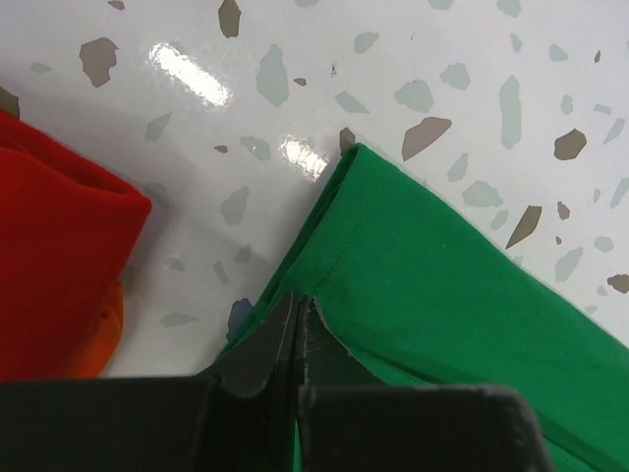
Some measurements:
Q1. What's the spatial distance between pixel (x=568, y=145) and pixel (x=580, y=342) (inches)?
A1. 4.4 inches

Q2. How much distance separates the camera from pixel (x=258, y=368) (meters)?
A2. 0.079 meters

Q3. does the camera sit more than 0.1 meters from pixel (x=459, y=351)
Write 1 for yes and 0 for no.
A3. 1

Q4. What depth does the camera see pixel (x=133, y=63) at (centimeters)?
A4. 14.1 centimeters

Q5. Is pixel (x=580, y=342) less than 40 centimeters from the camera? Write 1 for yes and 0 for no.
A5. 1

